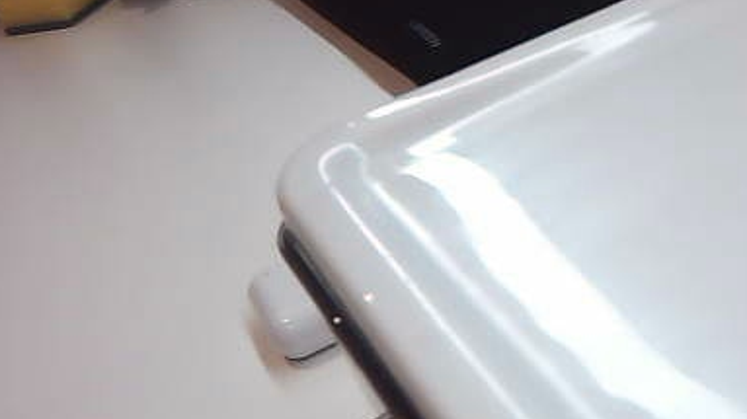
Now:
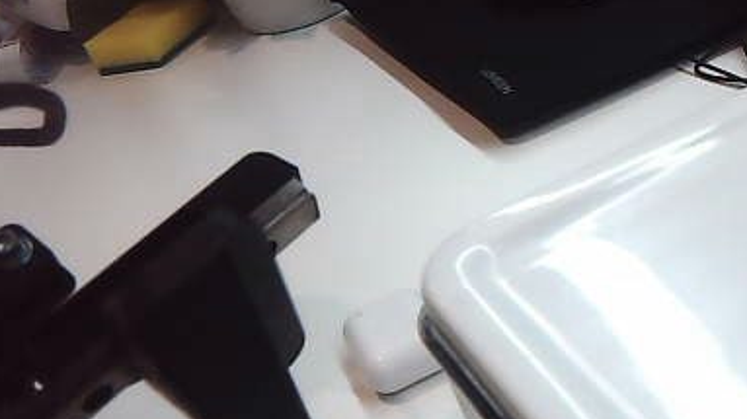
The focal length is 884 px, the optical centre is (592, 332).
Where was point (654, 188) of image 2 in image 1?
[546, 87]
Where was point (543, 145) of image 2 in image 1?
hidden
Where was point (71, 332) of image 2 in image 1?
moved
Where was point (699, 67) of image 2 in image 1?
hidden
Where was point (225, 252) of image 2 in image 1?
moved
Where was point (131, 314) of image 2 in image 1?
moved
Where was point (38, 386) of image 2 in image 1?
moved
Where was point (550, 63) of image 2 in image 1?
[481, 17]
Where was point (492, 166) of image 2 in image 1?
hidden
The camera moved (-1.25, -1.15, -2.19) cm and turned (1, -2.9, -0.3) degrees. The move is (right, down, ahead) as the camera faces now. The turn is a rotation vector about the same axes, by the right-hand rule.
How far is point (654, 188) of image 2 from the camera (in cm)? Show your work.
Same point in image 1: (546, 87)
Lens distortion: small
Without the rotation = (546, 87) rotated by (-1, 2.9, 0.3) degrees = (592, 104)
Shift in y = 104 − 188 = -84 px
Pixels from centre = 104 − 332 = -228 px
Depth = (focal length × move down − pixels from centre × move ahead) / shift = (884 × (-1.15) − (-228) × (-2.19)) / (-84) = (-1016.6 − 499.32) / (-84) = -1515.92 / (-84) = 18.0 cm
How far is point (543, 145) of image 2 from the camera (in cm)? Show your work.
Same point in image 1: hidden, so can't triangulate
Estimated depth ≈ 55.5 cm
